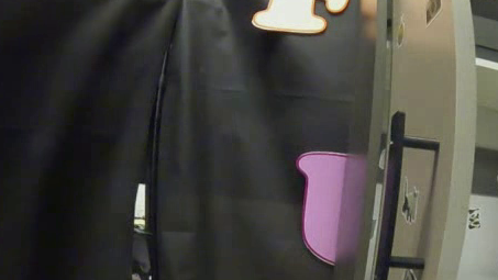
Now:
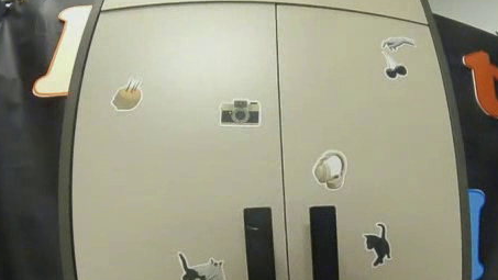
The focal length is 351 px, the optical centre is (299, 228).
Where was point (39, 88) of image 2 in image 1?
[259, 21]
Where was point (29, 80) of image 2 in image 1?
[242, 12]
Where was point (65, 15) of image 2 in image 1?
out of view
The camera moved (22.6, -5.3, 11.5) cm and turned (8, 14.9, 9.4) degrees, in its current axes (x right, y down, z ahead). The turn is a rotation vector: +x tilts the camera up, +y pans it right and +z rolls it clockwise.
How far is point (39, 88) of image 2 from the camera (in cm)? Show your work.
In image 1: (259, 21)
Lens distortion: too large to triangulate
Depth ≈ 57.2 cm
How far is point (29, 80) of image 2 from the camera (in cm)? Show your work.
In image 1: (242, 12)
Lens distortion: too large to triangulate
Depth ≈ 56.5 cm
